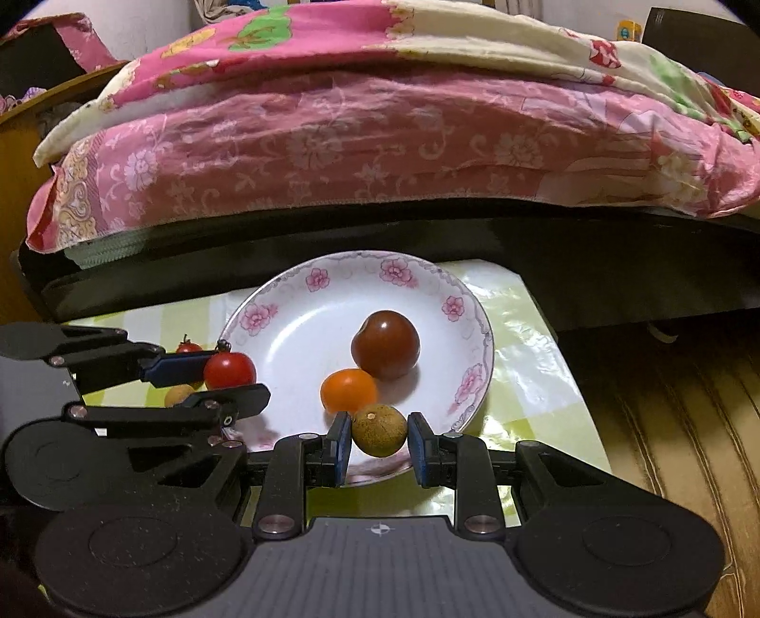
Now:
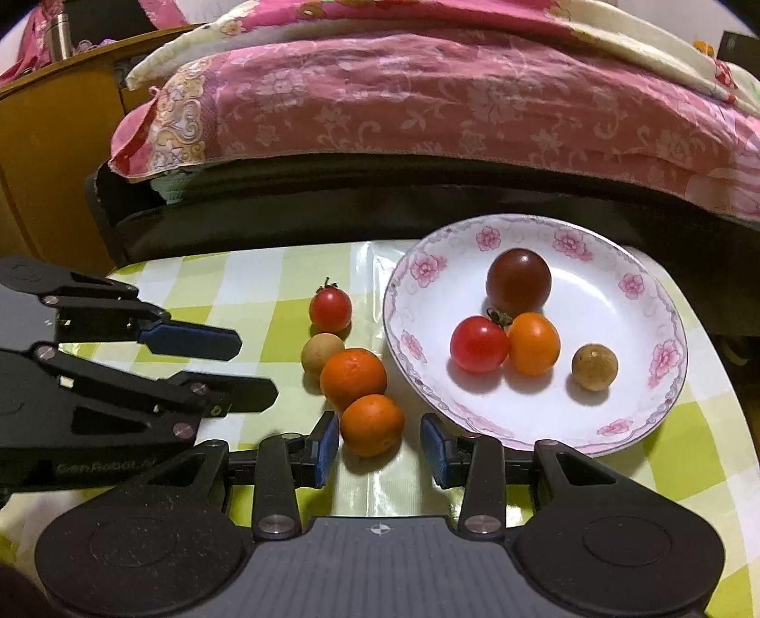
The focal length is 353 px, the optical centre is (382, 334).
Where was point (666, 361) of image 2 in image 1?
[469, 386]
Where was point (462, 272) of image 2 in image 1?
[294, 314]
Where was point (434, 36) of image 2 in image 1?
[262, 92]
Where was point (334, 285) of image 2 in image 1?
[188, 341]
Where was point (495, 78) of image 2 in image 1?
[310, 126]
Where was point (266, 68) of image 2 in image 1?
[130, 148]
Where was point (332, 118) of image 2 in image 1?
[180, 191]
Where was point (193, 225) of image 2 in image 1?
[97, 290]
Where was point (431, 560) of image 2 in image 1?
on the gripper
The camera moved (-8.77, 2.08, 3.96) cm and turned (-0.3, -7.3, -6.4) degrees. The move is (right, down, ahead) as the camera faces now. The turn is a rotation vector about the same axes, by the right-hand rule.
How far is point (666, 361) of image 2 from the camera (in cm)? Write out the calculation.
Match in image 1: (469, 386)
Lens distortion: too large to triangulate
Estimated depth ≈ 15.0 cm
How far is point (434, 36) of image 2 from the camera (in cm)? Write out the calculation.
Match in image 1: (262, 92)
Lens distortion: too large to triangulate
Estimated depth ≈ 20.0 cm
